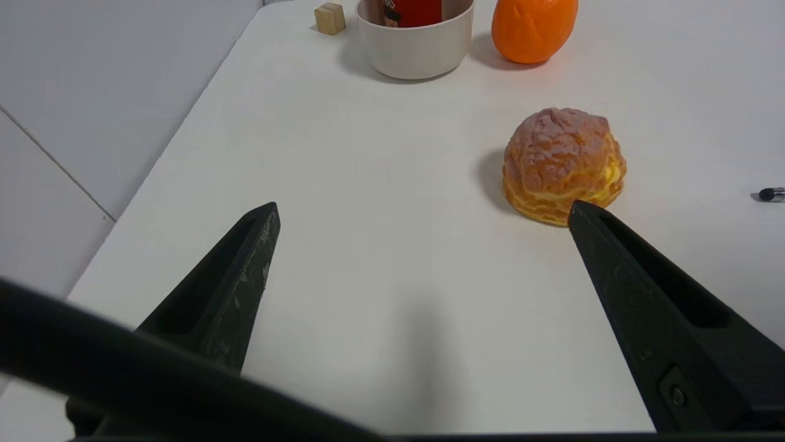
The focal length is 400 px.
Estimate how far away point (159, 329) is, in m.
0.07
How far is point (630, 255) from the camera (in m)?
0.09
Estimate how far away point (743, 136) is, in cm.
28.6
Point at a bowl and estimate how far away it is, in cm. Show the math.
Location: (417, 51)
Opposite edges: (359, 39), (471, 39)
Size in the image = 471 - 359 = 112 px
Real size: about 10.4 cm
Depth = focal length * real size / size in the image = 400 * 10.4 / 112 = 37.1 cm
